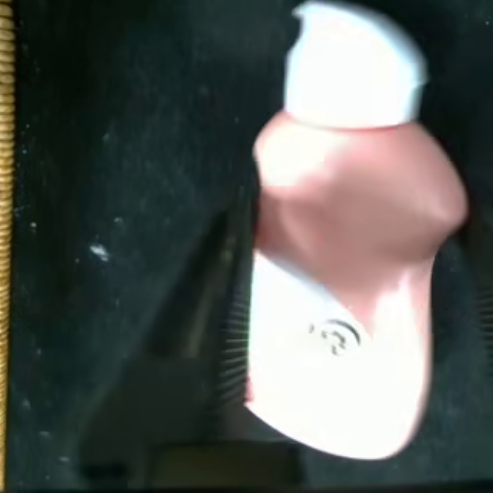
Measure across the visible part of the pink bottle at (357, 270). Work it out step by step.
Physical span ≈ 10.6 cm
Opposite edges: (352, 456), (366, 10)
Span in the image = √((366 − 352)² + (456 − 10)²) = 446 px
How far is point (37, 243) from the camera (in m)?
0.159
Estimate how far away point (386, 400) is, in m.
0.118
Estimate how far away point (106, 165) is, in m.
0.141
